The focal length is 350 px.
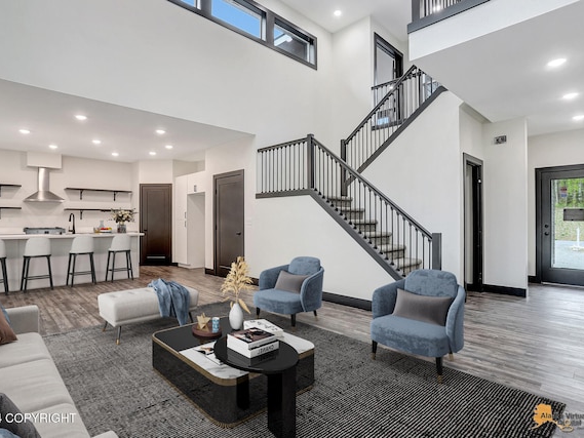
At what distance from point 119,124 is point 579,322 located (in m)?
7.70

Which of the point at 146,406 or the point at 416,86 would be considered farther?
the point at 416,86

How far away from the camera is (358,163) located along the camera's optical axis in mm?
7634

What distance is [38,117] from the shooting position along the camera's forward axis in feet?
18.8

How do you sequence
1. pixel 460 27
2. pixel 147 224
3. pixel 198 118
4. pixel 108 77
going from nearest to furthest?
1. pixel 460 27
2. pixel 108 77
3. pixel 198 118
4. pixel 147 224

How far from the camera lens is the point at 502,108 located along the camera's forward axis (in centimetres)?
561

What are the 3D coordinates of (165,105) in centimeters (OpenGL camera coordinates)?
(-207, 187, -569)

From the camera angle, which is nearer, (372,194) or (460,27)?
(460,27)

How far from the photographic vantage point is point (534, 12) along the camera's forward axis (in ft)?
10.4

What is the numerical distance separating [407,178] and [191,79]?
13.9 feet

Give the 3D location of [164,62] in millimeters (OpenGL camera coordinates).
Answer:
(-2082, 2571, -5667)

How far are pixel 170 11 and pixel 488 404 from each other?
22.0 feet

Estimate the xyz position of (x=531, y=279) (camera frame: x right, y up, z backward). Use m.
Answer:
(5.15, -1.30, -7.44)

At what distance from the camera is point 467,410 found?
2.47 m

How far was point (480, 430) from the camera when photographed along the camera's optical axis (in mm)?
2242

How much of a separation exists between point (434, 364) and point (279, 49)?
6759 mm

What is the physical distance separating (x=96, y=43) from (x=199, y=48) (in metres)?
1.71

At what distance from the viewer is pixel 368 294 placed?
17.1 ft

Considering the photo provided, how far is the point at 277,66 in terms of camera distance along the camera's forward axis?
24.4 feet

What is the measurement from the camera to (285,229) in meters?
6.57

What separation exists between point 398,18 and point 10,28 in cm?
776

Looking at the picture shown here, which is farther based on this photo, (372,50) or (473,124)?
(372,50)

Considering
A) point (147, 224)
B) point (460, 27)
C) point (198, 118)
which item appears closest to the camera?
point (460, 27)
